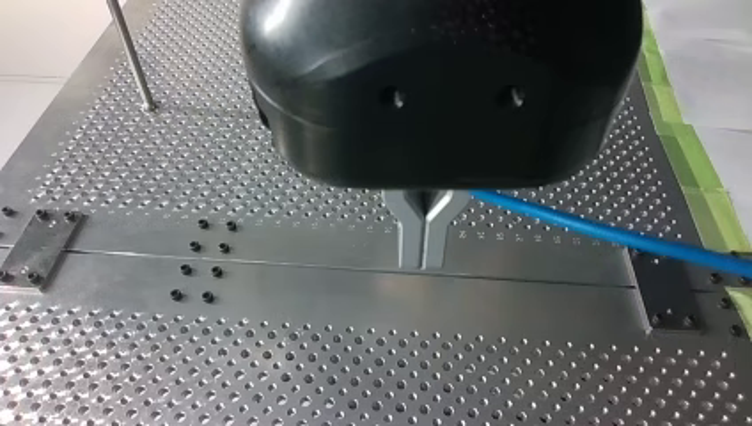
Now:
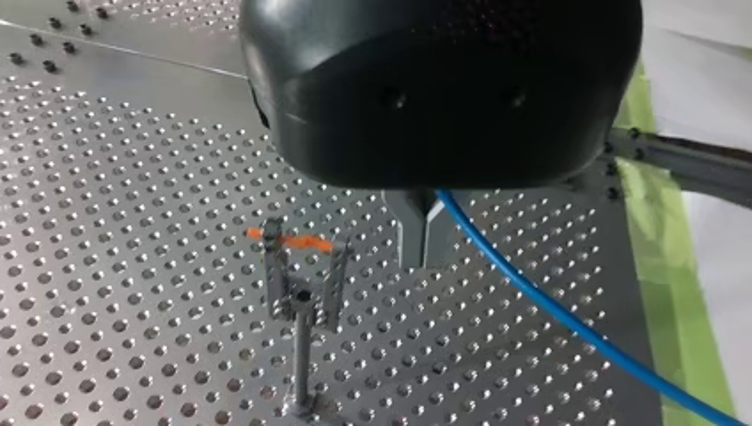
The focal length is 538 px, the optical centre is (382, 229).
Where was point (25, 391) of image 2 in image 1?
out of view
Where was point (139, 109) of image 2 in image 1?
[298, 327]
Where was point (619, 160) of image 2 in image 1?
[730, 290]
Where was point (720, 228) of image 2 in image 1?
out of view
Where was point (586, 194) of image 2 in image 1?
[713, 336]
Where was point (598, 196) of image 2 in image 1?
[724, 335]
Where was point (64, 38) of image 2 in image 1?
[207, 261]
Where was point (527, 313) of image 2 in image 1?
out of view
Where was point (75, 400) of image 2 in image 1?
out of view
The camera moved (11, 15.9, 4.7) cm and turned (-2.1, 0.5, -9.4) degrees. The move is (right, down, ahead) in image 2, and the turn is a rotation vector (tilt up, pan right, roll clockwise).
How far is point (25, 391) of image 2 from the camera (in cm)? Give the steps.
In image 1: out of view, so can't triangulate
Depth by eye ≈ 30.7 cm
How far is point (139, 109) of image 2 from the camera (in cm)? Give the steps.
In image 1: (298, 327)
Lens distortion: small
With the camera's turn undone = (298, 327) rotated by (2.1, -0.5, 9.4) degrees = (280, 292)
Disparity in y = 292 − 109 = 183 px
Pixels from centre = 292 − 229 = 63 px
Depth = (focal length × move down − pixels from centre × move ahead) ÷ disparity = (538 × 15.9 − 63 × 4.7) ÷ 183 = (8554.2 − 296.1) ÷ 183 = 8258.1 ÷ 183 = 45.1 cm
